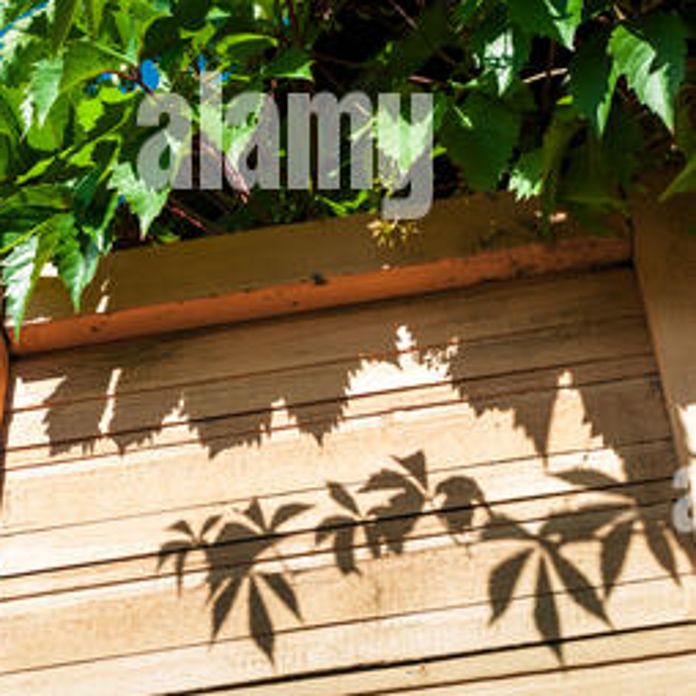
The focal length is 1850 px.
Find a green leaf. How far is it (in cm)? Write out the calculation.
Location: (653, 61)
Edges: (645, 17), (669, 127)
Size in the image = sqrt((669 - 645)^2 + (127 - 17)^2) = 113 px
Physical size ≈ 10.8 cm
Depth = focal length * physical size / size in the image = 1850 * 10.8 / 113 = 176.8 cm
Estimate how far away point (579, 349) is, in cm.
191.4
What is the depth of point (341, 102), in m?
2.091
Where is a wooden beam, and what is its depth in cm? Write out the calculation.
Location: (311, 272)
Edges: (9, 332), (623, 228)
Size in the image = sqrt((623 - 9)^2 + (332 - 228)^2) = 623 px
Physical size ≈ 68.0 cm
Depth = focal length * physical size / size in the image = 1850 * 68.0 / 623 = 201.9 cm
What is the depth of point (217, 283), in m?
2.027
